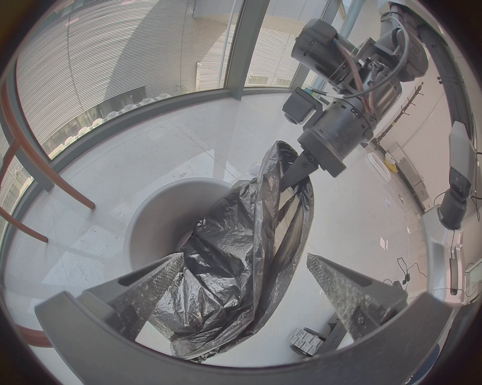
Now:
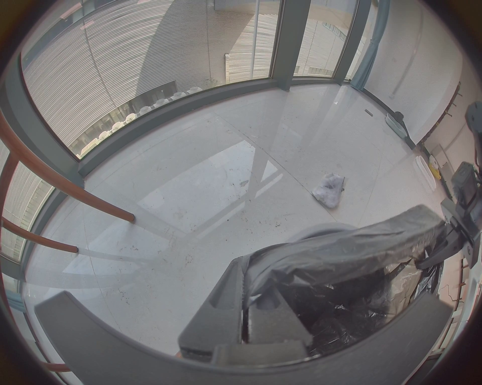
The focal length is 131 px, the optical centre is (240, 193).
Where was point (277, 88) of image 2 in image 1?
[229, 98]
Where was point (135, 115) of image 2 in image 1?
[102, 120]
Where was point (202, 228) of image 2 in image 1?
hidden
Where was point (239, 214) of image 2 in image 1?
hidden
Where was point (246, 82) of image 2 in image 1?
[201, 92]
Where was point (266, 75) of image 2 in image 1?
[221, 86]
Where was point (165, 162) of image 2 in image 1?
[122, 161]
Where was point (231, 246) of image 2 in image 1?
hidden
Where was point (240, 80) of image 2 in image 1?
[195, 91]
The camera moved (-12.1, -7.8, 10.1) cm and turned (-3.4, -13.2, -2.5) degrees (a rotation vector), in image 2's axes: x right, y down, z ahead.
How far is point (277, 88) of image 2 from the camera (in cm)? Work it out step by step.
In image 1: (229, 98)
Lens distortion: too large to triangulate
Depth ≈ 85.4 cm
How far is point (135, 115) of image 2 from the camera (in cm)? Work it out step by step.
In image 1: (102, 120)
Lens distortion: too large to triangulate
Depth ≈ 49.0 cm
